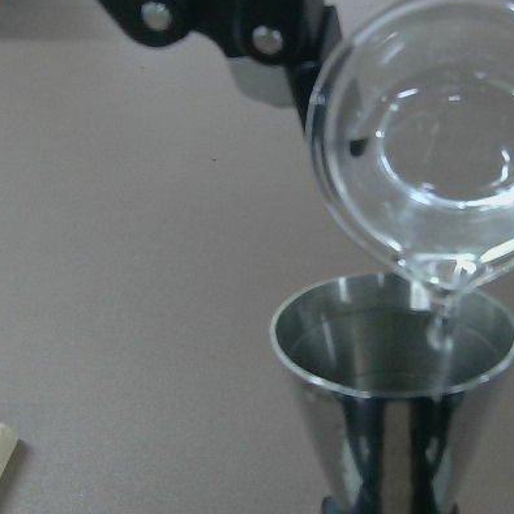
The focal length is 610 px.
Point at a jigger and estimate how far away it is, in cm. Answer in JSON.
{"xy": [393, 384], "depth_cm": 16.5}
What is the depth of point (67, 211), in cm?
43.6
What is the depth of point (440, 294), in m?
0.14
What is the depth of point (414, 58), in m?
0.12
